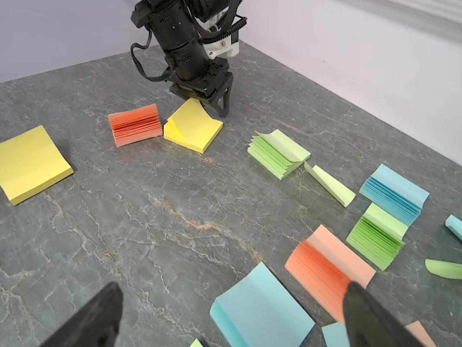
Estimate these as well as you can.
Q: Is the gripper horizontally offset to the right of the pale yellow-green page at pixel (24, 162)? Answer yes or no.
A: Yes.
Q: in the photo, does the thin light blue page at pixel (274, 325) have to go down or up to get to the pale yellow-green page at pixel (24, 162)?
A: Up.
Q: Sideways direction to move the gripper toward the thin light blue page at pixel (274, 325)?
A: Right.
